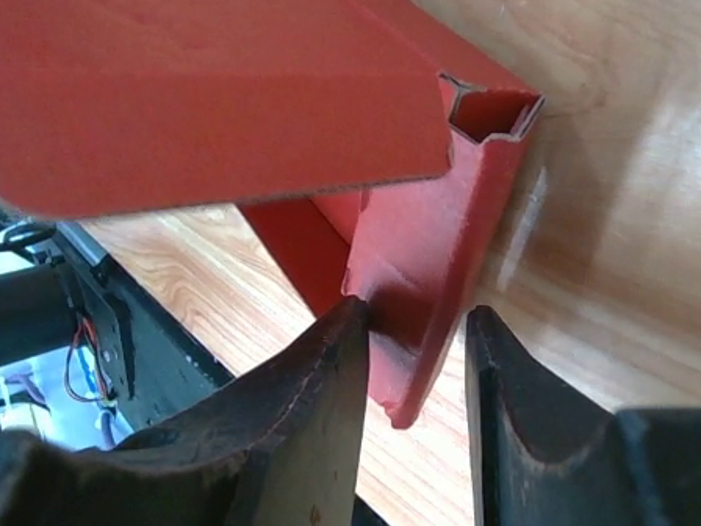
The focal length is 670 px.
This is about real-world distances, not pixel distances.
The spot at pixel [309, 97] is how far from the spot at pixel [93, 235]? 41.0 cm or so.
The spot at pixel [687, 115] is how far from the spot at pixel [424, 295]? 6.1 cm or so.
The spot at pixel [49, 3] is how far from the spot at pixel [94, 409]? 52.3 cm or so.
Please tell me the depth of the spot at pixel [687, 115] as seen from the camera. Close to 11.2 cm.
